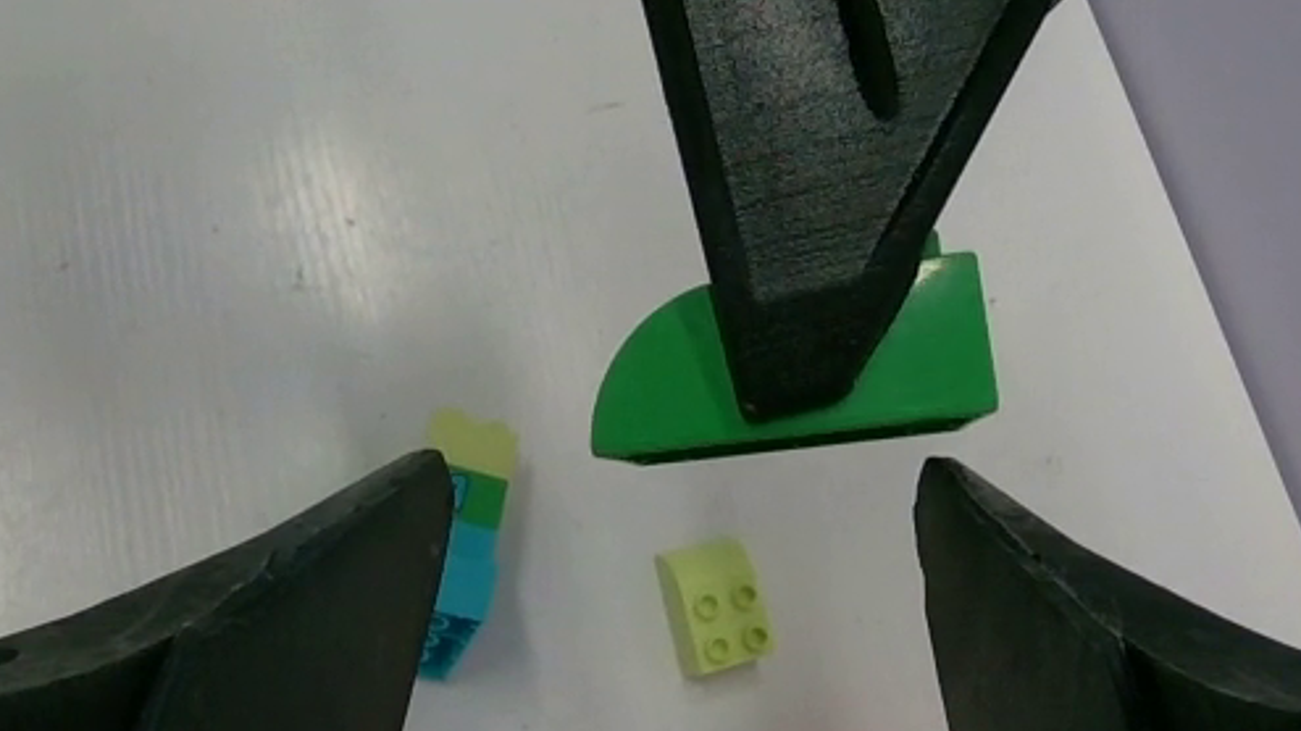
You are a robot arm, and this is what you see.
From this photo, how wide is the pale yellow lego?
35 millimetres
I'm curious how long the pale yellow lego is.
49 millimetres
